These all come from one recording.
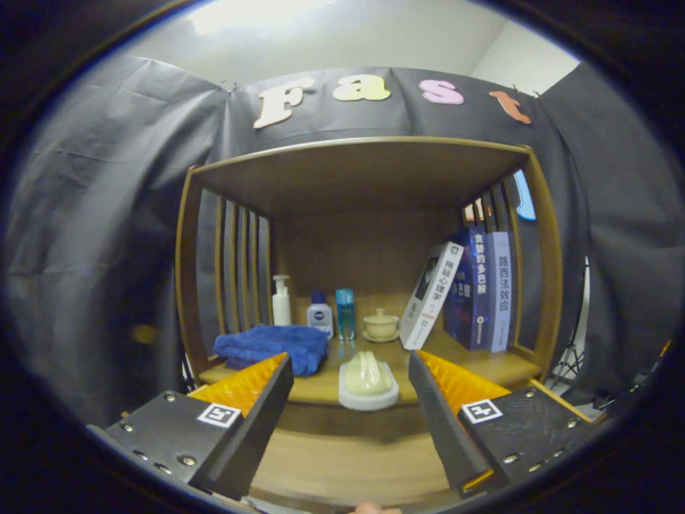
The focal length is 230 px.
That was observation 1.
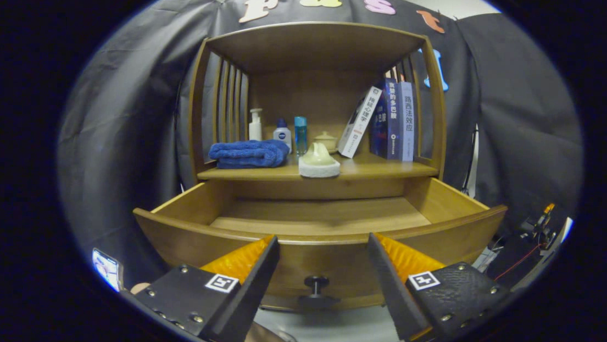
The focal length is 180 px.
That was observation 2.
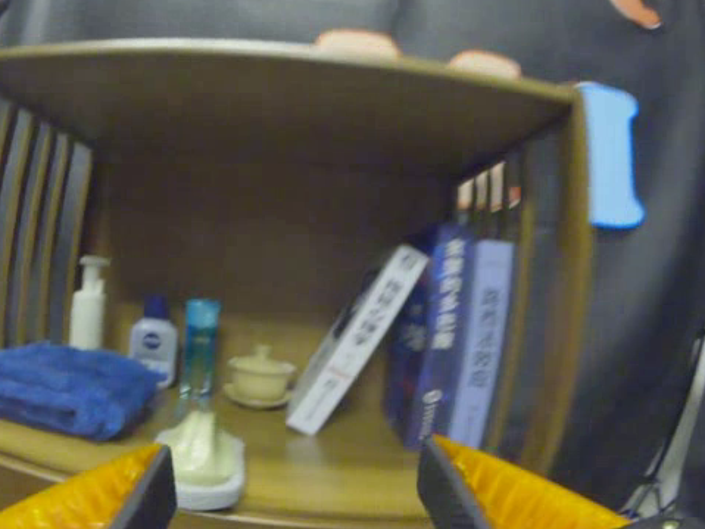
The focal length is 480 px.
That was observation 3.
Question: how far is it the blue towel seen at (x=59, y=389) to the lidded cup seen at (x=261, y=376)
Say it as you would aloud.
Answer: nine inches

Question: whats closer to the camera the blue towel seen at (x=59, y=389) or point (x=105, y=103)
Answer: the blue towel seen at (x=59, y=389)

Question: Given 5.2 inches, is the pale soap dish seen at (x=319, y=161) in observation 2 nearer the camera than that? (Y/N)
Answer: N

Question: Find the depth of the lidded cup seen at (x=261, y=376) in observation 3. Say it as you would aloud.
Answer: twenty-one inches

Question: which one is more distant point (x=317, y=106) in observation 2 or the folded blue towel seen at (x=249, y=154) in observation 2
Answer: point (x=317, y=106) in observation 2

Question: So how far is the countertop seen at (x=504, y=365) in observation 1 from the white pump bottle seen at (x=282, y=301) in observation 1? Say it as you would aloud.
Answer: nineteen inches

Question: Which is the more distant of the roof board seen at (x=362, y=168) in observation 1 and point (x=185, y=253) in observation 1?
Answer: the roof board seen at (x=362, y=168) in observation 1

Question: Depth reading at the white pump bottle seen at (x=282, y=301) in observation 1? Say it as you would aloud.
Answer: twenty-one inches

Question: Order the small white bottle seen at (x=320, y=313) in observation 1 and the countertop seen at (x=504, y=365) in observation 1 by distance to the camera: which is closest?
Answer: the countertop

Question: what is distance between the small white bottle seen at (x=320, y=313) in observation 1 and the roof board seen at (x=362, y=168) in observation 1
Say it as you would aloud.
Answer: fourteen inches

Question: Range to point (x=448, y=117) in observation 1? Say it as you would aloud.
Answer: twenty-five inches

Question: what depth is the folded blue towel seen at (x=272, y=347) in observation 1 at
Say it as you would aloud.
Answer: thirteen inches

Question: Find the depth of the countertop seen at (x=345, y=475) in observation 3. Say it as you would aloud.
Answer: fifteen inches

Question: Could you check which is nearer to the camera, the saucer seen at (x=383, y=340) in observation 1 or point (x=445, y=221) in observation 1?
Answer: the saucer seen at (x=383, y=340) in observation 1

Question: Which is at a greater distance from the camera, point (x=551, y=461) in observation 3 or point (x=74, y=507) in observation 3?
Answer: point (x=551, y=461) in observation 3

